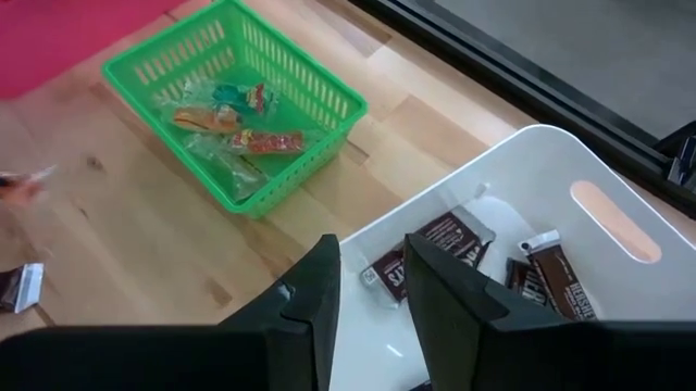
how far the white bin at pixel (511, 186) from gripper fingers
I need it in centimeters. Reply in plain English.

The white bin at pixel (511, 186) sits 17.8 cm from the gripper's fingertips.

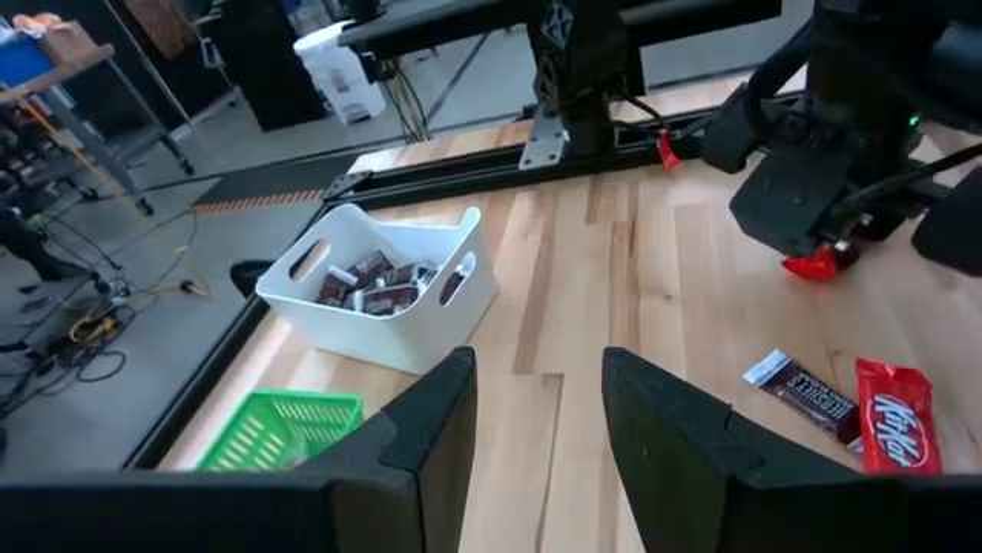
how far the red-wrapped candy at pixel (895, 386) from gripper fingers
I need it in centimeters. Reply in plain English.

The red-wrapped candy at pixel (895, 386) sits 27.5 cm from the gripper's fingertips.

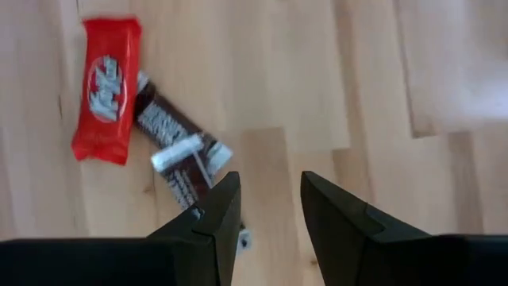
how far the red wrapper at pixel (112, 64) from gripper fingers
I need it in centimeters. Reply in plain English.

The red wrapper at pixel (112, 64) sits 12.1 cm from the gripper's fingertips.

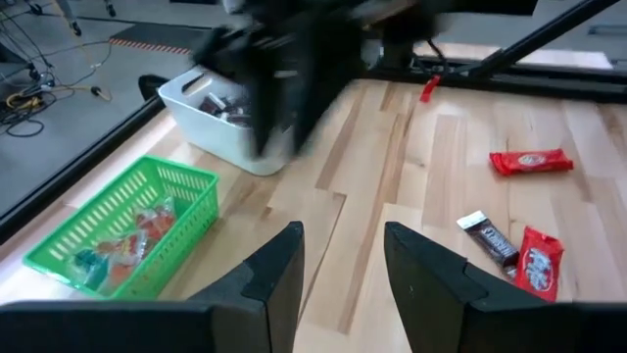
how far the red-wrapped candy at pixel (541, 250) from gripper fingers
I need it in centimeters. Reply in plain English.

The red-wrapped candy at pixel (541, 250) sits 27.2 cm from the gripper's fingertips.

